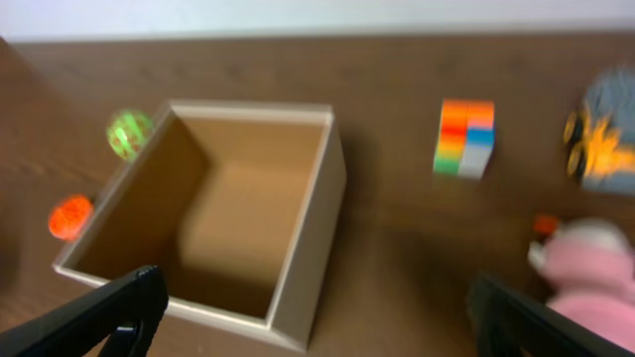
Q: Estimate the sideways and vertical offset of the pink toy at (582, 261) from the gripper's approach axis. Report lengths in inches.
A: 7.7 inches right / 3.2 inches down
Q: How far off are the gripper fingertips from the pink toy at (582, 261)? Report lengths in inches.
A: 9.6 inches
